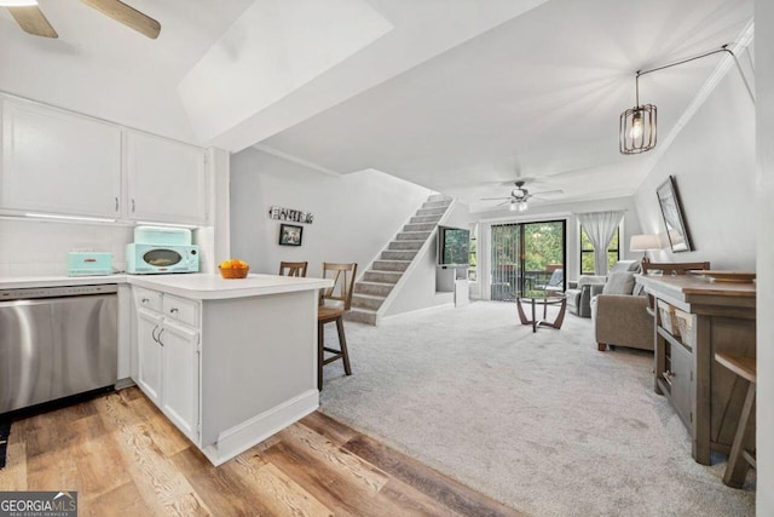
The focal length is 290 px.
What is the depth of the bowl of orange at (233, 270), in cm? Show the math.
Edges: (218, 268), (249, 268)
True size ≈ 21.5 cm
Apparent size = 249 − 218 = 31 px
Depth = focal length × true size / apparent size = 290 × 21.5 / 31 = 201.1 cm
